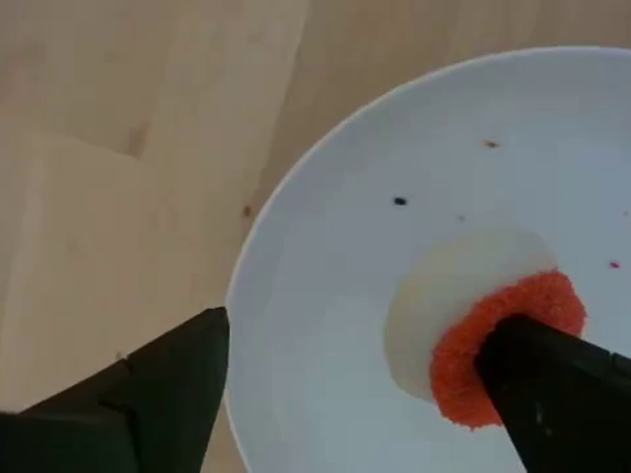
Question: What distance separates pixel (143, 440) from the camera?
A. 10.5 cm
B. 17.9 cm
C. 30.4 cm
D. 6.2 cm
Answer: D

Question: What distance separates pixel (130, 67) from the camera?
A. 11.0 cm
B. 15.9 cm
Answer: B

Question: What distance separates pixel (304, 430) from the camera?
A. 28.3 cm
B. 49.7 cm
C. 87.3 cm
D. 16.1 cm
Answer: D

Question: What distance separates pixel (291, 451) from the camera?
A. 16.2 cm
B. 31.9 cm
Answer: A

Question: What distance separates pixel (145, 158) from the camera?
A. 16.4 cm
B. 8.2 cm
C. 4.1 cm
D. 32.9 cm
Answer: A

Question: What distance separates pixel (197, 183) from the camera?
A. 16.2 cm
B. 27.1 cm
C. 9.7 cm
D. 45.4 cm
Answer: A

